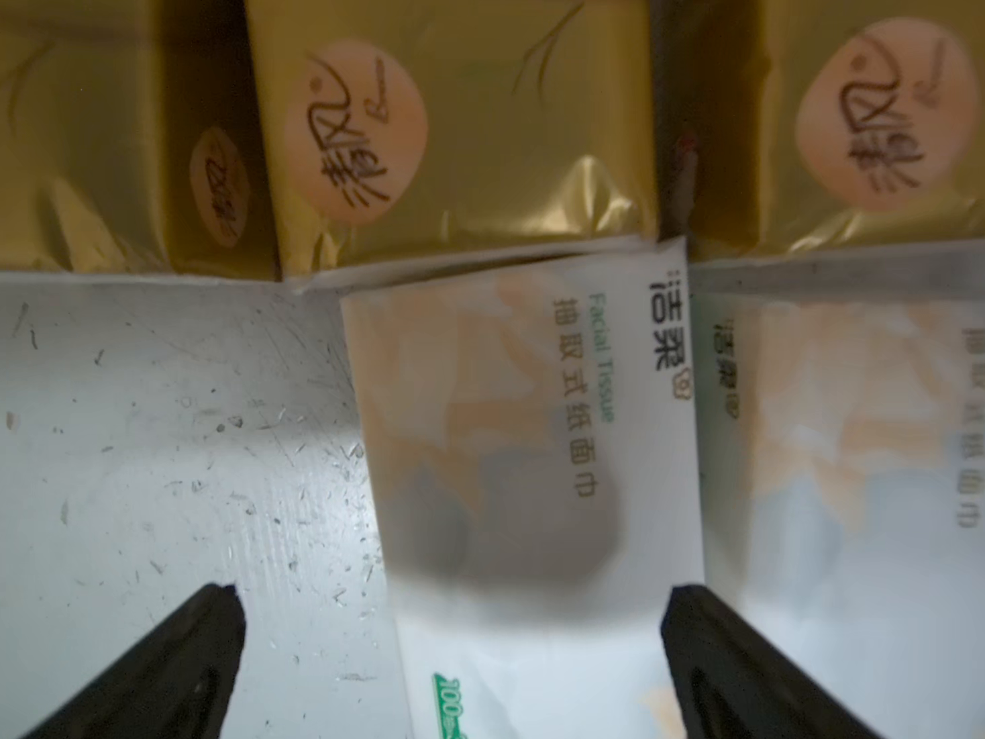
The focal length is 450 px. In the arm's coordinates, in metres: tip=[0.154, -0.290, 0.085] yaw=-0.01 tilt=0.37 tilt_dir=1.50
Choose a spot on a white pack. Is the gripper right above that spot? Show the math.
White pack: pixel (515, 453)
Spot straight below the gripper: (453, 547)
Offset right in the picture ~ 0.017 m
Offset up in the picture ~ 0.024 m
Picture right, in the arm's axes = (cos(yaw), sin(yaw)) = (cos(-0.01), sin(-0.01)) = (1.000, -0.010)
Picture up, in the arm's axes = (-sin(yaw), cos(yaw)) = (0.010, 1.000)
Move = offset right * picture right + offset up * picture up = 0.017 * (1.000, -0.010) + 0.024 * (0.010, 1.000) = (0.017, 0.024) m
New position = tip + move = (0.154, -0.290) + (0.017, 0.024) = (0.171, -0.266) m
Distance to move = sqrt(0.017**2 + 0.024**2) = 0.029 m
Lined up (within 0.02 m)? 0.029 >= 0.02, so no
